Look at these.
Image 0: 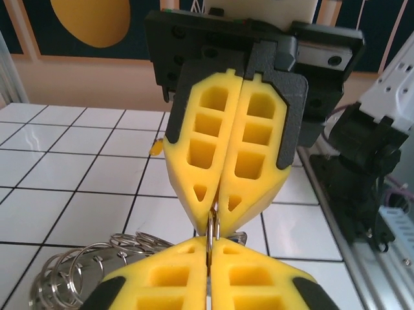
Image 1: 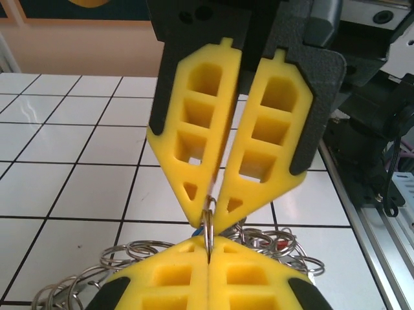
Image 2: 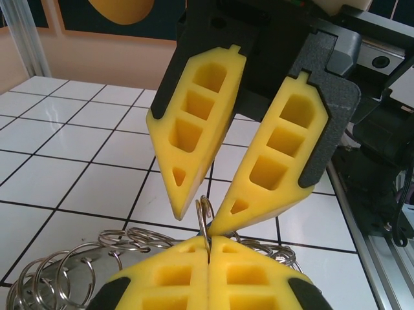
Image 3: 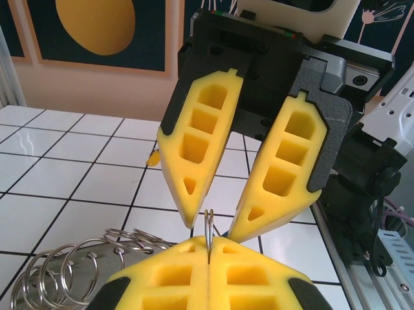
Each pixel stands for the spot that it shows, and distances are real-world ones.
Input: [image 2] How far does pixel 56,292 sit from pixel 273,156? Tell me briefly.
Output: Around 0.259 m, point to point.
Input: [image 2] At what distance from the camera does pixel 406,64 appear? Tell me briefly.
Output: Close to 0.099 m.
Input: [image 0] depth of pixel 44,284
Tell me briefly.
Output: Maybe 0.275 m.
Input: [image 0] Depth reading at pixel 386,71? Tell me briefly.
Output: 0.332 m or so.
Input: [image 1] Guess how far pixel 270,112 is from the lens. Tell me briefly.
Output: Somewhere near 0.083 m.
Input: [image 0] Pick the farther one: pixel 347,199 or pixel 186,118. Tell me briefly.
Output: That's pixel 347,199.
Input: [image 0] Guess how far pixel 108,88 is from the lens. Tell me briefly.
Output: About 0.679 m.
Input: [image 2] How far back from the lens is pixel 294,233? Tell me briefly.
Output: The camera is 0.339 m from pixel 294,233.
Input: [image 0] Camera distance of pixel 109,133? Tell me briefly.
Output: It's about 0.557 m away.
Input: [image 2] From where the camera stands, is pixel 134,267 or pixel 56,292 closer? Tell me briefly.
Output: Looks like pixel 134,267.
